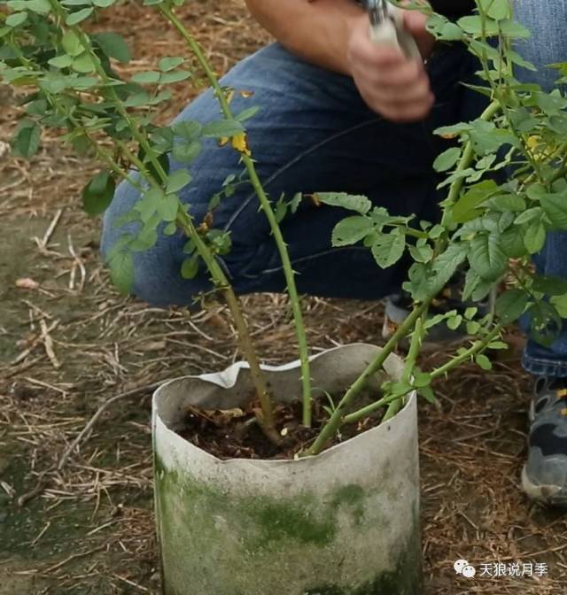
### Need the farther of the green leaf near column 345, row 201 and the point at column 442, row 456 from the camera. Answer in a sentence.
Of the green leaf near column 345, row 201 and the point at column 442, row 456, the one with the larger depth is the point at column 442, row 456.

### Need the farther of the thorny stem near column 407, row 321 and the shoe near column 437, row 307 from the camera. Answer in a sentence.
Of the thorny stem near column 407, row 321 and the shoe near column 437, row 307, the one with the larger depth is the shoe.

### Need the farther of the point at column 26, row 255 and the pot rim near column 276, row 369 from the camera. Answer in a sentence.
Of the point at column 26, row 255 and the pot rim near column 276, row 369, the one with the larger depth is the point at column 26, row 255.

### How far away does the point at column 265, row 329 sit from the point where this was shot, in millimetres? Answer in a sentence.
The point at column 265, row 329 has a depth from the camera of 2620 millimetres.

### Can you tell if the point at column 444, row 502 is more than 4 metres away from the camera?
no

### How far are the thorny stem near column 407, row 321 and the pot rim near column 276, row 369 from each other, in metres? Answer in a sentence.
Taking depth into account, the thorny stem near column 407, row 321 and the pot rim near column 276, row 369 are 0.243 metres apart.

